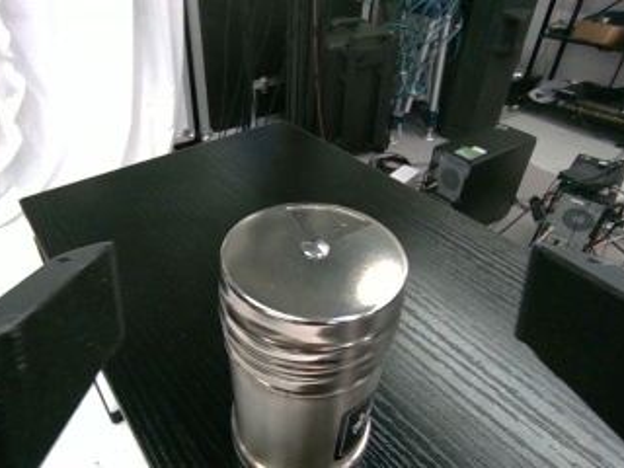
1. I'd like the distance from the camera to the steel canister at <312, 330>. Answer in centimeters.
Roughly 7.7 centimeters from the viewpoint.
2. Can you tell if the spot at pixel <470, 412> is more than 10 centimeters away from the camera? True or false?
True
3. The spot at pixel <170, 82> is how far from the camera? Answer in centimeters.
Roughly 166.0 centimeters.
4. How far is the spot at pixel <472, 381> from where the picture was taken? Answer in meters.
Approximately 0.162 meters.
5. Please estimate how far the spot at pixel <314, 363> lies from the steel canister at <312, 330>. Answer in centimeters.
Close to 0.9 centimeters.
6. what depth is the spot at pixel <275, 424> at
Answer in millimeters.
99 millimeters, roughly.
